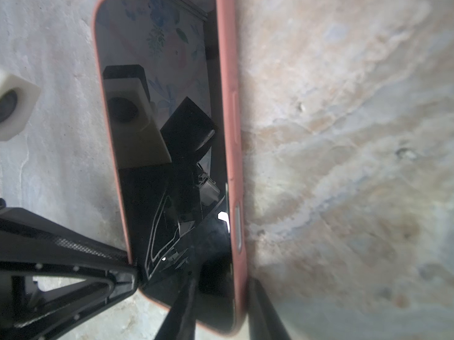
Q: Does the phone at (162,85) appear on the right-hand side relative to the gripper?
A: no
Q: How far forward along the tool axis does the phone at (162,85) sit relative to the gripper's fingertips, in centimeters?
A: 3.1 cm
